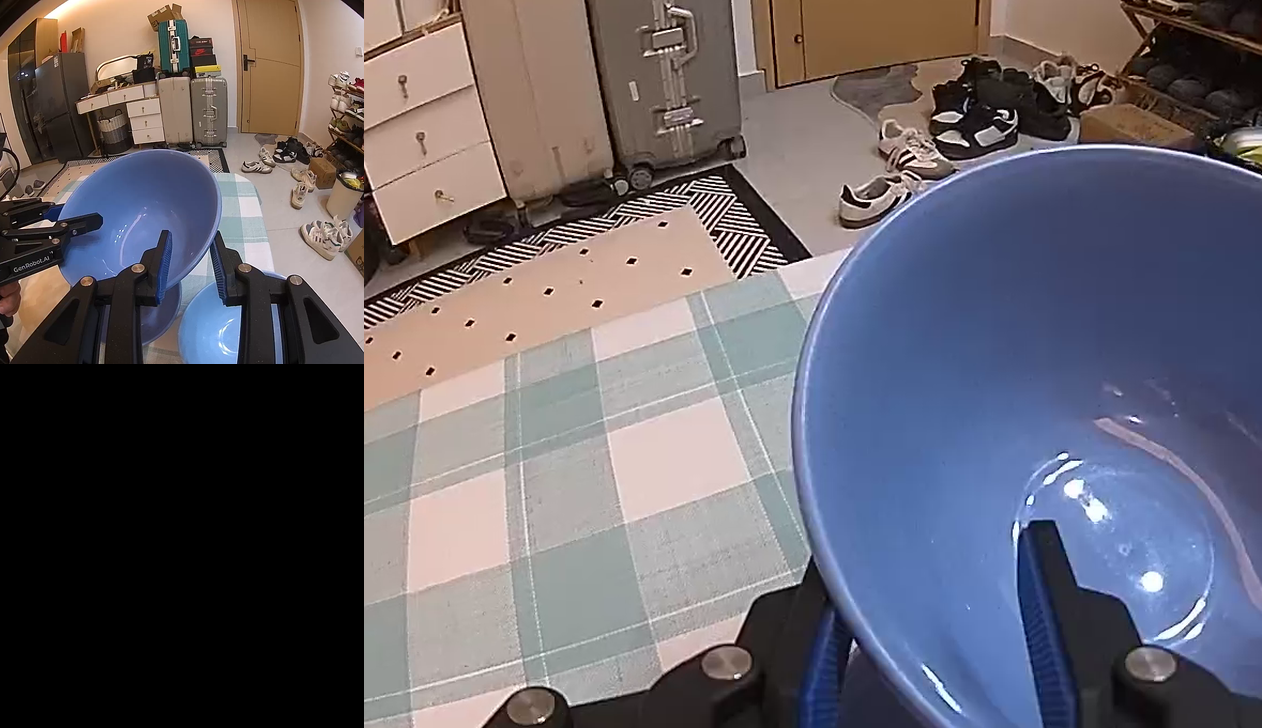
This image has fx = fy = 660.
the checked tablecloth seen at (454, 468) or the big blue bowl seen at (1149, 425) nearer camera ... big blue bowl
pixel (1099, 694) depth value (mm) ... 67
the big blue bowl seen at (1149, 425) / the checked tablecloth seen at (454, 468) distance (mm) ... 534
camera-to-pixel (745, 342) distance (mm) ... 581
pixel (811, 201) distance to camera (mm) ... 1939
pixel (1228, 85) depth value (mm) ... 1624
